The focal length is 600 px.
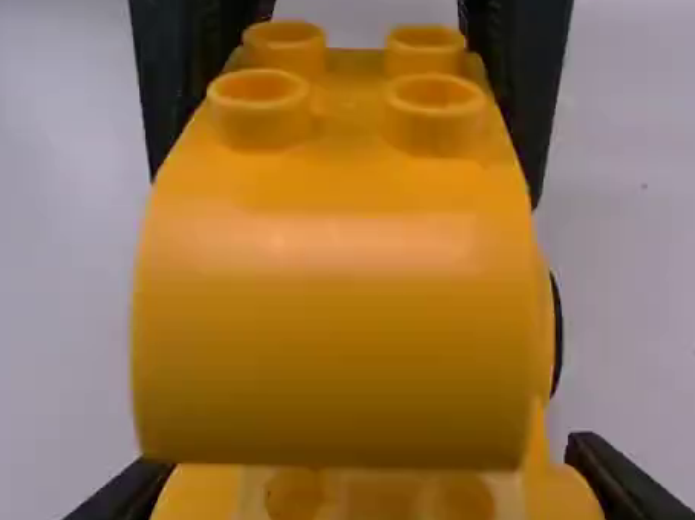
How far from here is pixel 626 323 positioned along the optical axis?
0.447ft

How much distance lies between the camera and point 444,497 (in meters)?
0.060

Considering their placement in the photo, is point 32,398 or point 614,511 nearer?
point 614,511

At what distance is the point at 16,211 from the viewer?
6.72 inches

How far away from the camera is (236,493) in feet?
0.220

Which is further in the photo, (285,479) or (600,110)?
(600,110)

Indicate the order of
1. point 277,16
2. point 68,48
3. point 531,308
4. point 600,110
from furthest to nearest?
point 277,16 → point 68,48 → point 600,110 → point 531,308

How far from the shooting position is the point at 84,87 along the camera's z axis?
0.222 metres

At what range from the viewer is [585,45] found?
9.59 inches

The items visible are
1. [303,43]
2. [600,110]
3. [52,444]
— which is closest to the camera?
[303,43]

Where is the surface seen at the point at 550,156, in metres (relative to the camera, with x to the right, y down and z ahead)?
(0.064, -0.032, 0.185)

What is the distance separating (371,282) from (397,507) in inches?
1.05

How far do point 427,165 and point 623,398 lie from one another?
9.2 cm

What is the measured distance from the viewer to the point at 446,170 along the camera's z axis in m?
0.054

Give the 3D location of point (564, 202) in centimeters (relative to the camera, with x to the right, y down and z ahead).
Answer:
(6.2, -1.6, 16.8)

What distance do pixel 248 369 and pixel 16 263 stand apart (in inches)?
5.19

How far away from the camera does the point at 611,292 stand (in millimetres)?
143

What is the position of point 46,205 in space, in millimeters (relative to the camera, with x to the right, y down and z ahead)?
(-84, -15, 173)

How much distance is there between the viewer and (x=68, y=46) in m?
0.248

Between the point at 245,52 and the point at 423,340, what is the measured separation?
0.144 ft

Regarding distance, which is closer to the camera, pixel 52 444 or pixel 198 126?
pixel 198 126

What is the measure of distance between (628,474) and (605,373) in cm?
5.6
